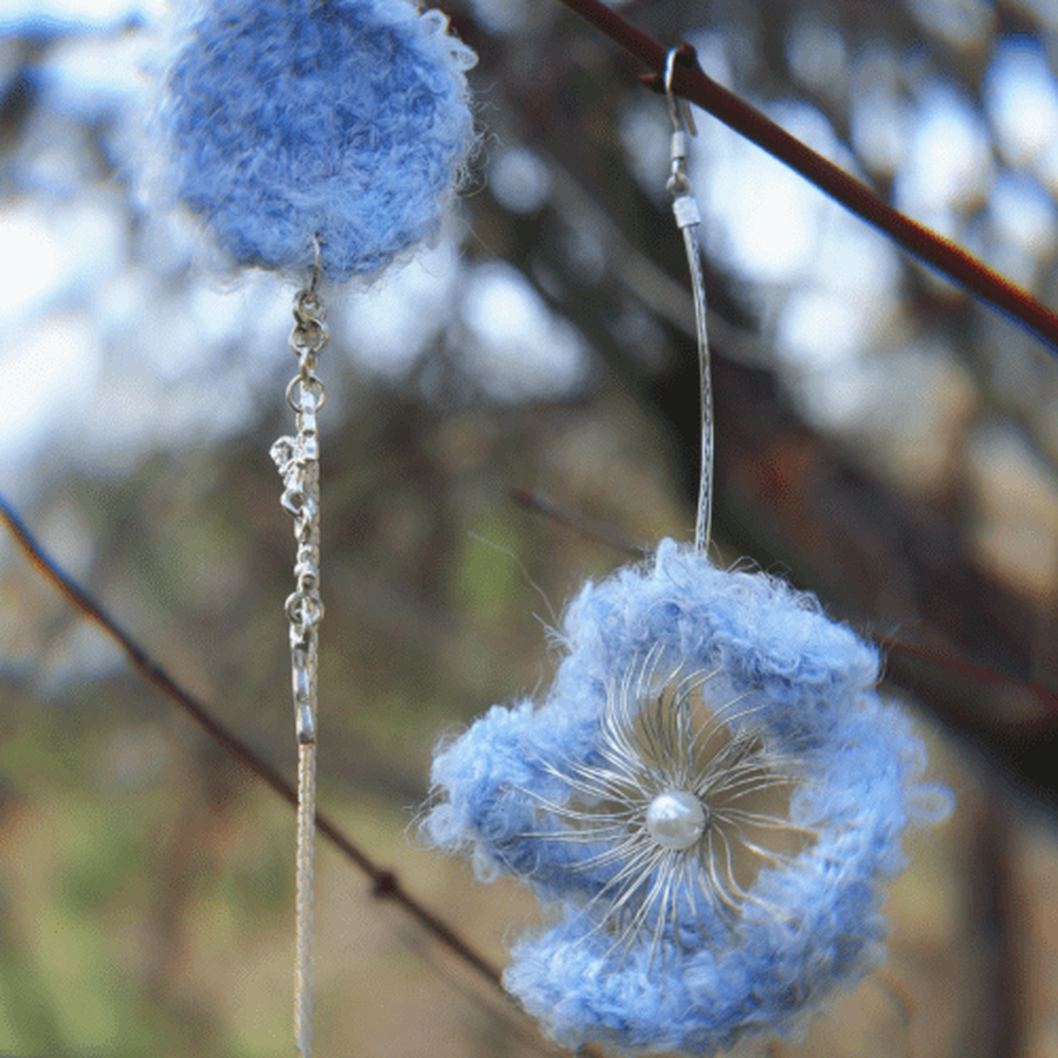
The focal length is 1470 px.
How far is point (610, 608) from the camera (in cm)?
15.7
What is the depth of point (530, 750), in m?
0.160
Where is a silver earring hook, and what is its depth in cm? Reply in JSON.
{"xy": [673, 102], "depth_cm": 16.7}
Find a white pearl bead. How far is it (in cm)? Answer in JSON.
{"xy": [676, 819], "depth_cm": 15.4}
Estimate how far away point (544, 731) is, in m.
0.161
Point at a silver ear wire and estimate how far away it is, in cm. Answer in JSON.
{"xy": [695, 265], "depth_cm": 16.8}
